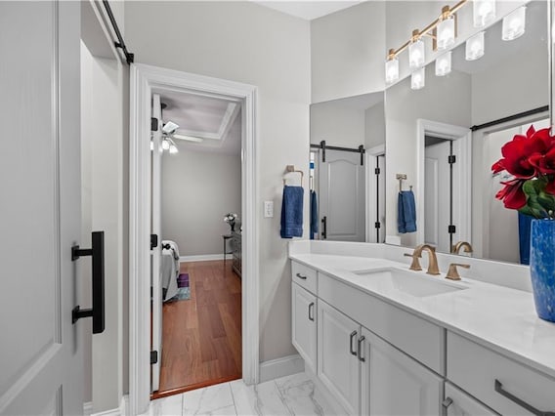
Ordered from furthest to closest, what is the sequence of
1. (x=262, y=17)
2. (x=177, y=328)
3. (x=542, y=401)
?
(x=177, y=328)
(x=262, y=17)
(x=542, y=401)

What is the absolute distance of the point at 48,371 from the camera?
1.81 ft

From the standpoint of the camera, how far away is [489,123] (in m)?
1.23

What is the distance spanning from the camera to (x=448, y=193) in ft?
4.71

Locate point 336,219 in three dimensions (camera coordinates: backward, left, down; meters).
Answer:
(-2.01, -0.46, 0.09)

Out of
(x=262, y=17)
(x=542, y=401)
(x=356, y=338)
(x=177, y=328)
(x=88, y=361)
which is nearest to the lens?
(x=542, y=401)

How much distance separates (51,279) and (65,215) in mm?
159

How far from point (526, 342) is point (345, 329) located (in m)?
0.76

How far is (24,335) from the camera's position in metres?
0.48

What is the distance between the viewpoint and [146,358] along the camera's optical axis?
1591 mm

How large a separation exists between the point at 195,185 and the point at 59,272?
5607mm

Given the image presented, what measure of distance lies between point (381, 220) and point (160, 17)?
77.5 inches

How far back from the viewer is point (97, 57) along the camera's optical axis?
4.71ft

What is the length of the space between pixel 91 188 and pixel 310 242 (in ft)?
4.79

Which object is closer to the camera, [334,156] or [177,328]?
[334,156]

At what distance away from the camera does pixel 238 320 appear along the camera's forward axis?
2.82 m

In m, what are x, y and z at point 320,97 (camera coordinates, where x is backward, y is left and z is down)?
(-2.02, -0.34, -0.86)

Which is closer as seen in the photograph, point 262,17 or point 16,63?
point 16,63

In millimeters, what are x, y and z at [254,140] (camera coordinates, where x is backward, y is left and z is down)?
(-1827, 160, -477)

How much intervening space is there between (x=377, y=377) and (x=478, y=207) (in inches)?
37.4

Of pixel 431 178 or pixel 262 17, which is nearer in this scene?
pixel 431 178

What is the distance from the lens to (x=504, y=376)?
0.66 meters

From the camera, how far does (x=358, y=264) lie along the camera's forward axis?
170 centimetres
